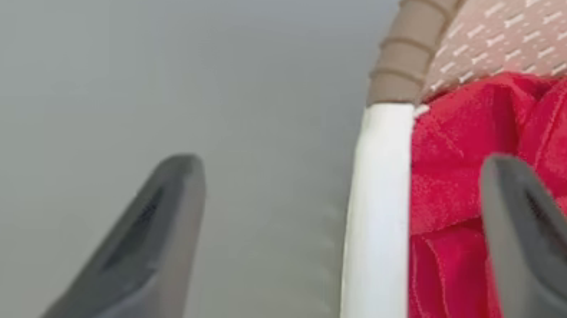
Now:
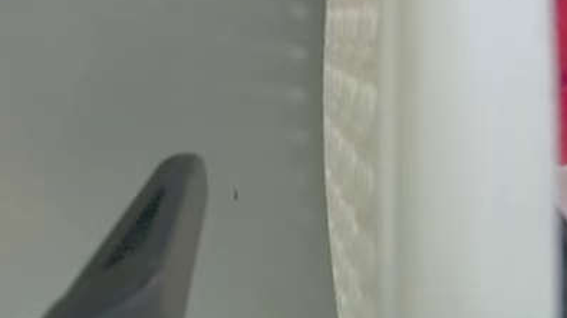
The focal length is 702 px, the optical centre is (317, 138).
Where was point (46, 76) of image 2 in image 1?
hidden
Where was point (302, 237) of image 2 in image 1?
out of view
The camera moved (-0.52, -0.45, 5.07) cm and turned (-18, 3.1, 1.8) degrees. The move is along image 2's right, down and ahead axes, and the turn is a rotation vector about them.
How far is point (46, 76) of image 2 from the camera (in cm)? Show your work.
In image 1: hidden, so can't triangulate
Depth by eye ≈ 19.8 cm
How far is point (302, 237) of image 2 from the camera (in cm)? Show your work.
In image 1: out of view, so can't triangulate
Depth by eye ≈ 20.8 cm
